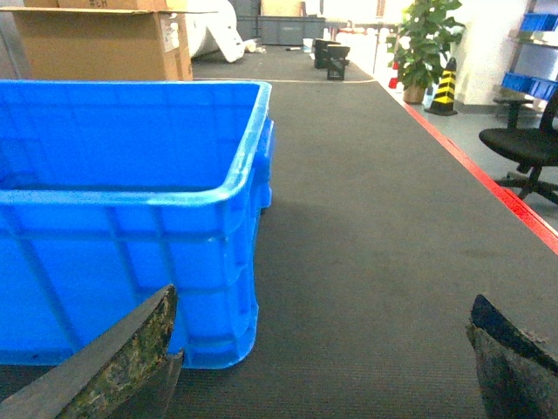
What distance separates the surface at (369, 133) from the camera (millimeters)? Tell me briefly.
The camera sees the surface at (369, 133) at a depth of 871 millimeters.
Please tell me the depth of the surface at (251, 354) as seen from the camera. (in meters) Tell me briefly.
From where the picture was taken, the surface at (251, 354) is about 0.309 meters away.
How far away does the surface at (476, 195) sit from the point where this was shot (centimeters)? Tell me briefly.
From the viewpoint of this photo, the surface at (476, 195) is 58.6 centimeters away.
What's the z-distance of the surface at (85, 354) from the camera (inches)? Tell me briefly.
The surface at (85, 354) lies at roughly 2.8 inches from the camera.
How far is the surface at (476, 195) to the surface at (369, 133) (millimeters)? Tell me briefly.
The distance separating the surface at (476, 195) and the surface at (369, 133) is roughly 352 millimeters.
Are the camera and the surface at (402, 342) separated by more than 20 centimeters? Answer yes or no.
yes
